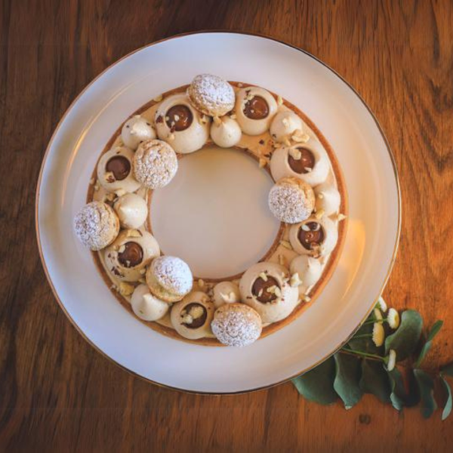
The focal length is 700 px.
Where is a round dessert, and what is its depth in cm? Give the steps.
Location: (287, 201)
Opposite edges: (174, 337), (257, 87)
Size in pixels = √((257 − 174)² + (337 − 87)²) = 263 px
Real size ≈ 20.9 cm
Depth = focal length × real size / size in pixels = 700 × 20.9 / 263 = 55.6 cm
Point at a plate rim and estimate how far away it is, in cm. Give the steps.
Location: (41, 180)
Opposite edges: (38, 240), (400, 186)
Size in pixels = √((400 − 38)² + (240 − 186)²) = 366 px
Real size ≈ 30.5 cm
Depth = focal length × real size / size in pixels = 700 × 30.5 / 366 = 58.3 cm
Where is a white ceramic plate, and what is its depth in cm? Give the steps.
Location: (353, 259)
Opposite edges: (39, 238), (395, 186)
Size in pixels = √((395 − 39)² + (238 − 186)²) = 360 px
Real size ≈ 30.3 cm
Depth = focal length × real size / size in pixels = 700 × 30.3 / 360 = 58.9 cm
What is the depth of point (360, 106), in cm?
58.8
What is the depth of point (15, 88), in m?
0.617
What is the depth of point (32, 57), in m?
0.618
